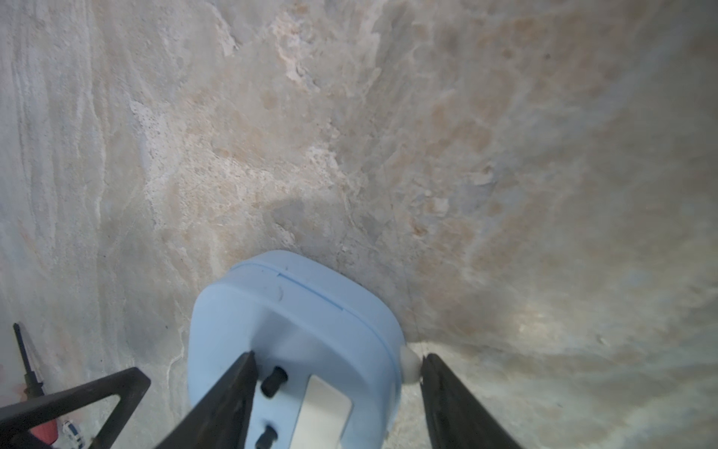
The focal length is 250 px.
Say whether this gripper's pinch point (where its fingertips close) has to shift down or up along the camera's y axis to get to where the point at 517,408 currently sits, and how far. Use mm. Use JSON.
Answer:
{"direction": "down", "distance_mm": 18}

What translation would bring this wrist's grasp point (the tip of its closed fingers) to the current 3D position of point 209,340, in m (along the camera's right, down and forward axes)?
(-0.058, -0.005, 0.012)

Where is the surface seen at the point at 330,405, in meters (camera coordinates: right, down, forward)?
(-0.004, 0.058, 0.087)

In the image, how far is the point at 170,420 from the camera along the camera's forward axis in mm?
216

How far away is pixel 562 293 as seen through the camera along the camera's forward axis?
8.7 cm

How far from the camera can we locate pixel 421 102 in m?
0.092

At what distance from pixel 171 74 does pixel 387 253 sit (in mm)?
144

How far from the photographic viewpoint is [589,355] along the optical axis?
0.088 meters

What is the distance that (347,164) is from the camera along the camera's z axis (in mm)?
108

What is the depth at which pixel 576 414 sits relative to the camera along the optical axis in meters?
0.093

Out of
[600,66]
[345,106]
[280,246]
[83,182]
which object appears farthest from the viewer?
[83,182]

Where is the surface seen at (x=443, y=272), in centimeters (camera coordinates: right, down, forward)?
(4.0, 1.8, 10.2)

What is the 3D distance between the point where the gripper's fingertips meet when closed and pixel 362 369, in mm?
17

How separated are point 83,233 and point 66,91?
0.337 ft

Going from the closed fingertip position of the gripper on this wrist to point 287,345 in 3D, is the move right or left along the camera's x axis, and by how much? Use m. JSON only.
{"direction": "left", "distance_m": 0.021}

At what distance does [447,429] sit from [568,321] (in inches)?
2.18

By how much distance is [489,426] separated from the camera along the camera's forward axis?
60 millimetres

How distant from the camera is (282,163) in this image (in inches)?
4.73

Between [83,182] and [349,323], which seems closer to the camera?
[349,323]

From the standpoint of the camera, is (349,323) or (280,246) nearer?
(349,323)

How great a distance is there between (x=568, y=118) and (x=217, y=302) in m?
0.136

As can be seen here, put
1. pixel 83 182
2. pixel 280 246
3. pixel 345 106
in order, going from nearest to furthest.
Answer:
pixel 345 106 → pixel 280 246 → pixel 83 182

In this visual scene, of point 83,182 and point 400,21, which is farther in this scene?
point 83,182

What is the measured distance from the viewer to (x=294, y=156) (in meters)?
0.117

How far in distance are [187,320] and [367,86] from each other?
0.181 m

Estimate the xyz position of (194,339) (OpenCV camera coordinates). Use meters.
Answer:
(-0.066, 0.048, 0.113)

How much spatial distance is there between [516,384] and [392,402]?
5.1cm
